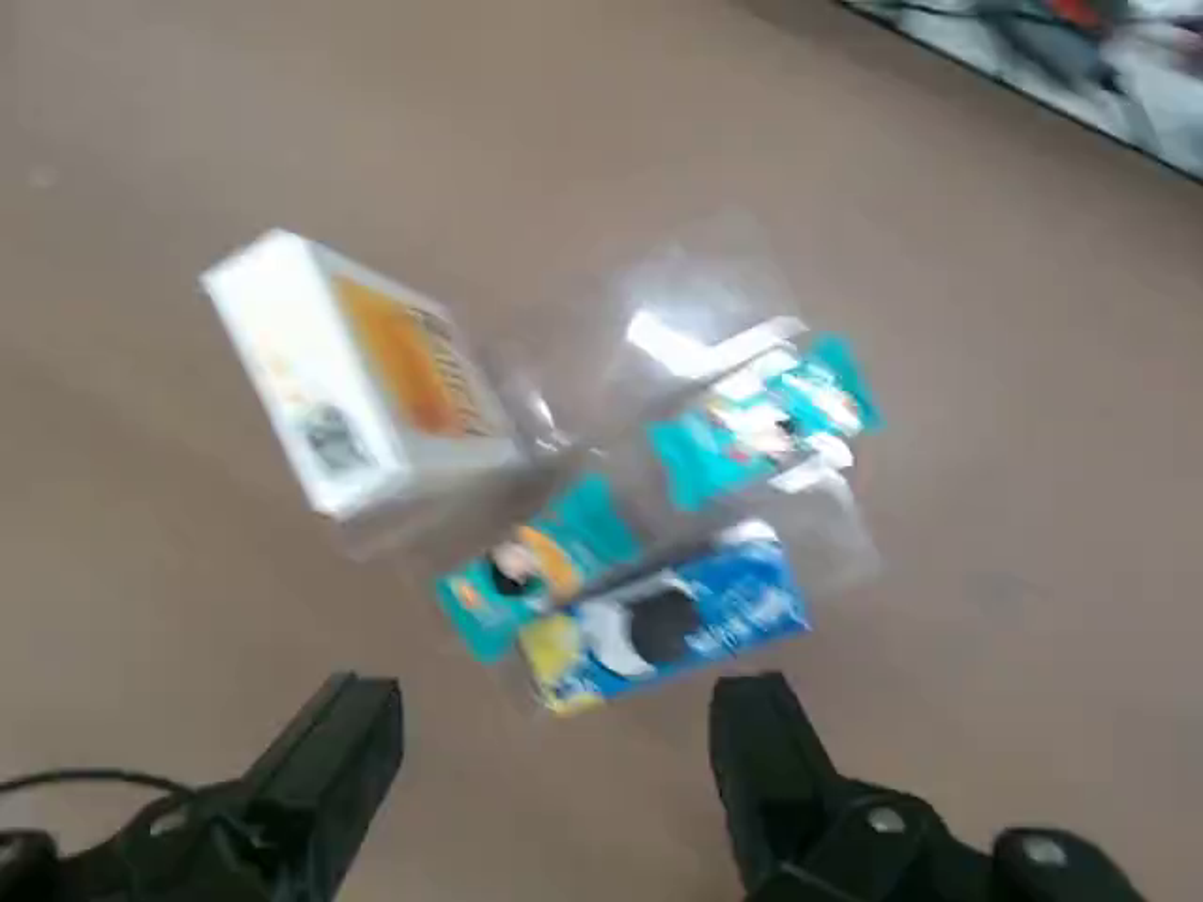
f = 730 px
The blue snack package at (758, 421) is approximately 0.058 m in width.
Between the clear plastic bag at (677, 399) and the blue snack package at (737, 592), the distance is 0.156 m.
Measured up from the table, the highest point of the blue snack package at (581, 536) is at 0.130 m.
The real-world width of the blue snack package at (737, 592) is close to 0.066 m.
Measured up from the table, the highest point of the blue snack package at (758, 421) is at 0.129 m.
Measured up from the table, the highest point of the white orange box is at 0.308 m.
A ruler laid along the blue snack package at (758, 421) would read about 0.121 m.
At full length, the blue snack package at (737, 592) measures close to 0.175 m.
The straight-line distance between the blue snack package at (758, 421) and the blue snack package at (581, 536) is 0.120 m.
